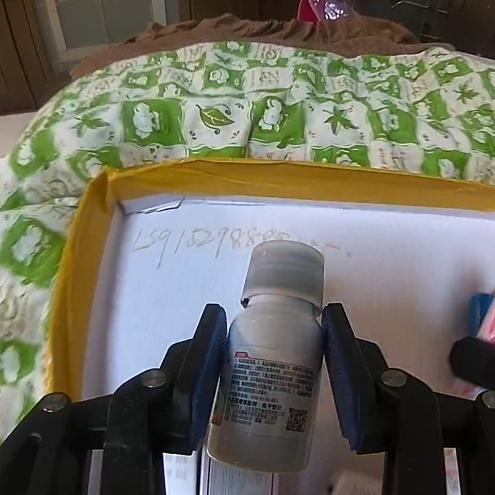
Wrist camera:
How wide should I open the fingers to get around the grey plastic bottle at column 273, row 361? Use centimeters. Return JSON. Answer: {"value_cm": 2.8}
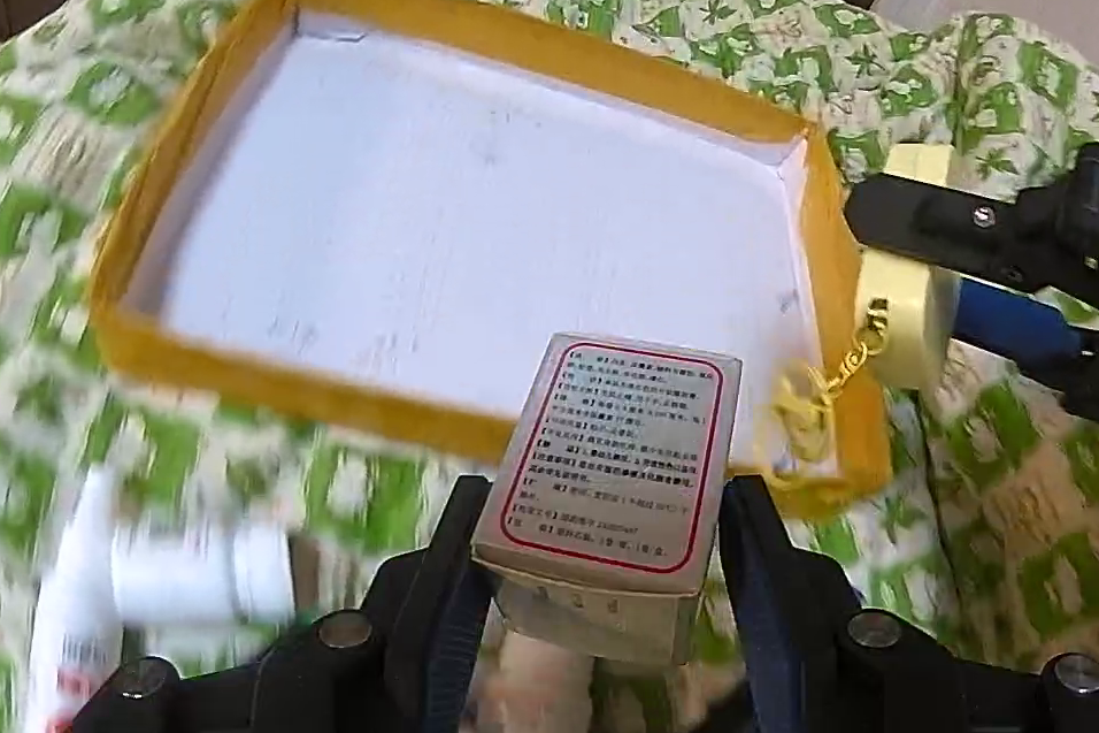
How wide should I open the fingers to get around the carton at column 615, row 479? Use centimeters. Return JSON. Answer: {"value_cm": 3.6}
